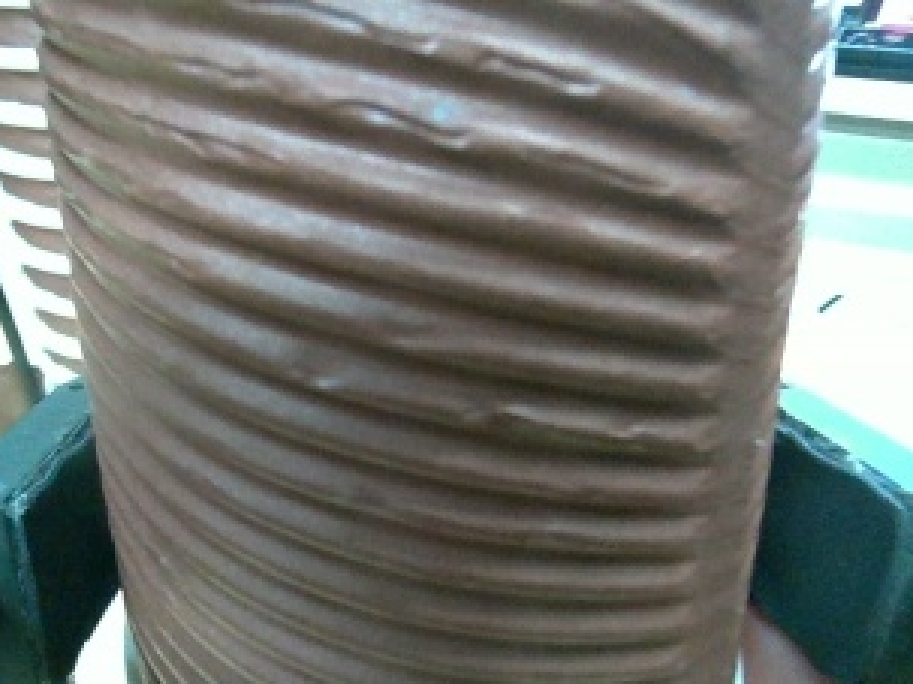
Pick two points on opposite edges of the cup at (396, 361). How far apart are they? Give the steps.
Actual span ≈ 5.8 cm
Edge pixels: (88, 361), (778, 361)
Span in pixels = 778 - 88 = 690 px
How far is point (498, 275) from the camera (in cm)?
4.3
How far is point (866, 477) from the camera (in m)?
0.07
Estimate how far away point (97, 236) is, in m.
0.05
